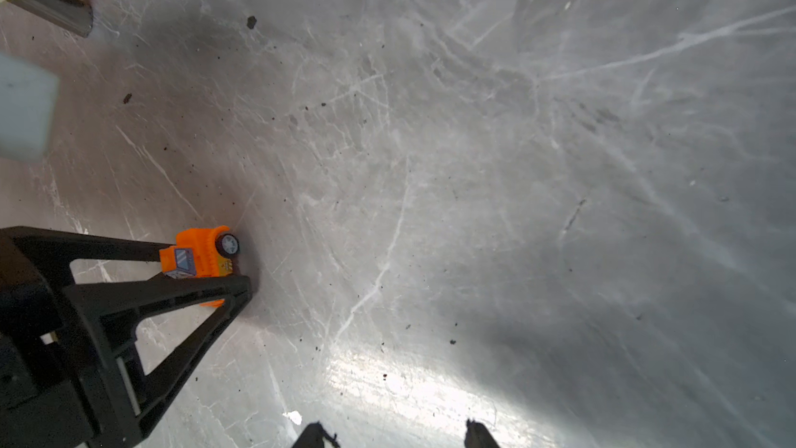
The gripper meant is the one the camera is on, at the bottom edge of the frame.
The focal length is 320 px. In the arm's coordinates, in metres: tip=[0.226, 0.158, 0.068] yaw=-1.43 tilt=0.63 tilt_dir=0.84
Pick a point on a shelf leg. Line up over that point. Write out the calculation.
Shelf leg: pixel (54, 10)
Where the gripper would land: (445, 374)
Gap right in the picture: about -0.300 m
Gap up in the picture: about 0.229 m
Picture right, in the arm's axes = (cos(yaw), sin(yaw)) = (cos(-1.43), sin(-1.43)) = (0.140, -0.990)
Picture up, in the arm's axes = (-sin(yaw), cos(yaw)) = (0.990, 0.140)
Move = gap right * picture right + gap up * picture up = -0.300 * (0.140, -0.990) + 0.229 * (0.990, 0.140) = (0.185, 0.329) m
Target = tip + move = (0.226, 0.158) + (0.185, 0.329) = (0.411, 0.487) m
Distance to move = sqrt(0.185^2 + 0.329^2) = 0.377 m
Lined up to begin with (within 0.02 m)? 0.377 >= 0.02, so no
